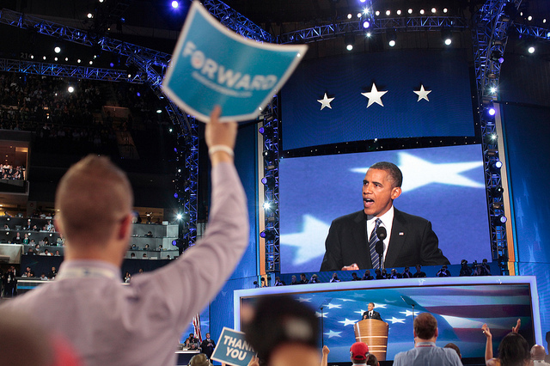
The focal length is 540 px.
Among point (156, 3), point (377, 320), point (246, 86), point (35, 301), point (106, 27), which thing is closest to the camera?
point (35, 301)

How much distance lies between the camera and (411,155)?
1512 cm

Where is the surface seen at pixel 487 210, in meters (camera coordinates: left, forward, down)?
(-5.56, 14.12, 0.73)

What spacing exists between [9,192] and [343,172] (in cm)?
1471

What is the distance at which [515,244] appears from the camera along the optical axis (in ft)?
48.0

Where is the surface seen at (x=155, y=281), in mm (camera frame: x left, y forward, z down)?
(240, 1081, 197)

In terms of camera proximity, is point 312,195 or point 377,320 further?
point 312,195

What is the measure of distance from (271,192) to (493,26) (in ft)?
24.1

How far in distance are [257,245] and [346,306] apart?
4582 millimetres

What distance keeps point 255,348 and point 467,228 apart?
532 inches

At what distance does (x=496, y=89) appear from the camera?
13914 mm

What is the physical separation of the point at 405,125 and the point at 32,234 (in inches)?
563

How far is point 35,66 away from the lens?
1823 cm

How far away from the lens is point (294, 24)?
1872cm

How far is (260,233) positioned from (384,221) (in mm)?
3448

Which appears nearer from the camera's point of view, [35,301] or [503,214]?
[35,301]

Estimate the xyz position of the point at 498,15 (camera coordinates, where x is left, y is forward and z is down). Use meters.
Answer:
(-5.50, 13.26, -4.12)

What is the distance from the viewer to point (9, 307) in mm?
859

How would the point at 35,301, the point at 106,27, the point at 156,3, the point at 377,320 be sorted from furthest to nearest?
1. the point at 156,3
2. the point at 106,27
3. the point at 377,320
4. the point at 35,301

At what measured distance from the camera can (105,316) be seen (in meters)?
1.02

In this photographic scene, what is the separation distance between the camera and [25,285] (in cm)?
1692

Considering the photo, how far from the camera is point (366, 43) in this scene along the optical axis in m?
17.1
